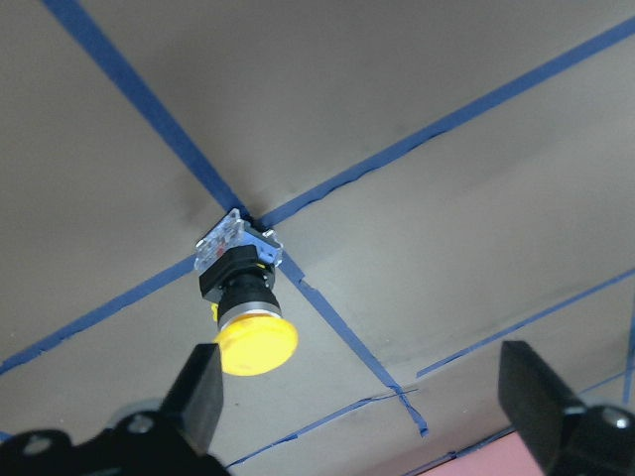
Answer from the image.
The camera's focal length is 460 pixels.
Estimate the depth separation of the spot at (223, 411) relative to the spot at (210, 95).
about 17.9 cm
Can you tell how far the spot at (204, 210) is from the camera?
about 23.3 cm
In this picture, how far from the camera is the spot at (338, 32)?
about 18.7 cm
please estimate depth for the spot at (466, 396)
about 47.2 cm
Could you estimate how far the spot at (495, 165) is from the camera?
about 26.0 cm
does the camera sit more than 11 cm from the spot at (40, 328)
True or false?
true
